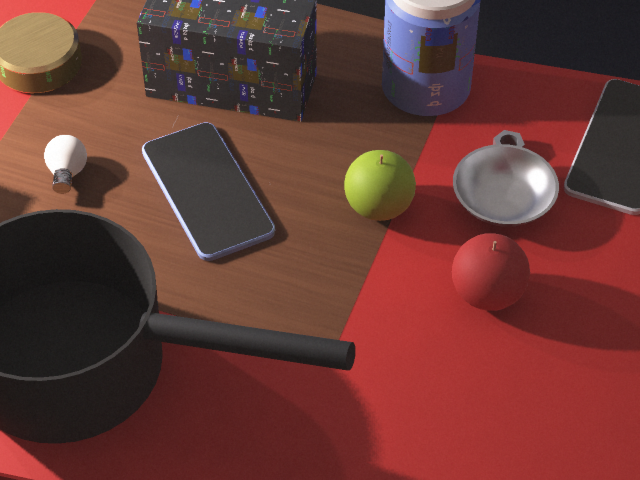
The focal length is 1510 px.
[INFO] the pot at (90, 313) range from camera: 1.30 m
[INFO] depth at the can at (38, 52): 1.46 m
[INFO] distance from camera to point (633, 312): 1.30 m
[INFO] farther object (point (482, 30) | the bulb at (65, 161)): Point (482, 30)
